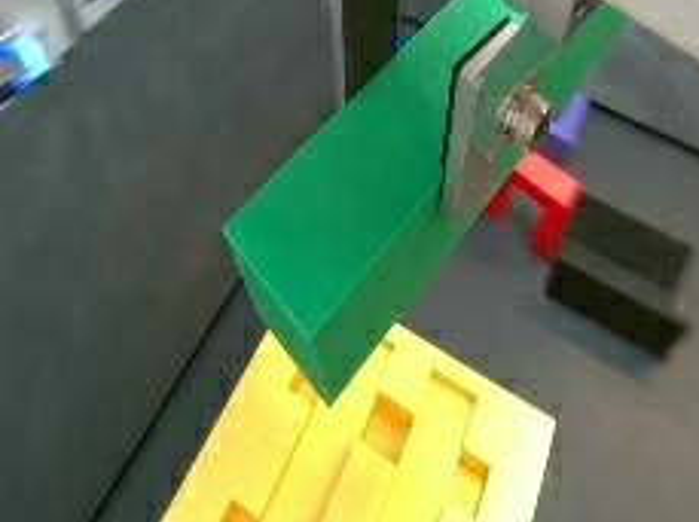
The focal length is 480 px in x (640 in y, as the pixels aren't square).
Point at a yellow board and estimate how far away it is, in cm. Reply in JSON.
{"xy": [410, 496], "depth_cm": 34.8}
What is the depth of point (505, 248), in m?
0.504
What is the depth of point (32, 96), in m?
0.361
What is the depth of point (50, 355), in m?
0.359
